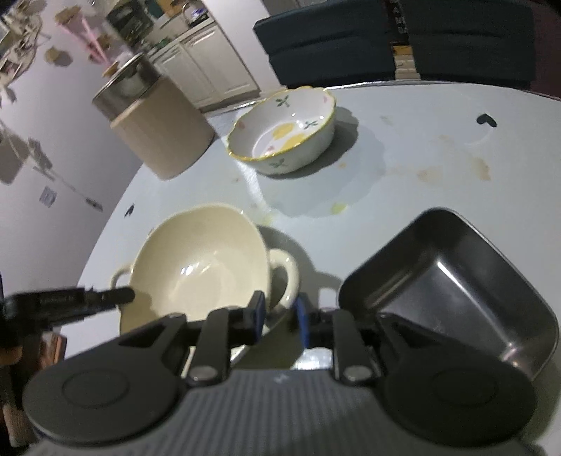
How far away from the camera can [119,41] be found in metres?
0.721

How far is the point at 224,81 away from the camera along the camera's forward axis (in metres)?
2.149

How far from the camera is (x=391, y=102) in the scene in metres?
0.348

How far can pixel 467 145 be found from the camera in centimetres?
25.5

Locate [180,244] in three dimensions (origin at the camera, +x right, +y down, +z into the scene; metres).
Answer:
(-0.105, 0.005, 0.265)

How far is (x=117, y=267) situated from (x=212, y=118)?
40.5cm

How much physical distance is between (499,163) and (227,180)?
40.1 centimetres

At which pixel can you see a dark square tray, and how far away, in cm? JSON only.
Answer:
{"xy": [455, 280], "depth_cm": 19.4}

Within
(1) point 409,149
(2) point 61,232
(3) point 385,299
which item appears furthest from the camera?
(2) point 61,232

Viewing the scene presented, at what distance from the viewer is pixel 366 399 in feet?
0.175

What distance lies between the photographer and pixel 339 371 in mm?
64

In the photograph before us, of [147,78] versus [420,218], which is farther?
[147,78]

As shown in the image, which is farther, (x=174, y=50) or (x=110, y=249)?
(x=174, y=50)

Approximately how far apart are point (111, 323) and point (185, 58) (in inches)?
98.79

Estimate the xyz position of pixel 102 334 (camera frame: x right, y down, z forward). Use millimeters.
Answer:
(-329, 177, 384)

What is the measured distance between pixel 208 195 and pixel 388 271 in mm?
317

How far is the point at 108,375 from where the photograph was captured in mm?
53

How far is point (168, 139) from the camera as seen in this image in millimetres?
411
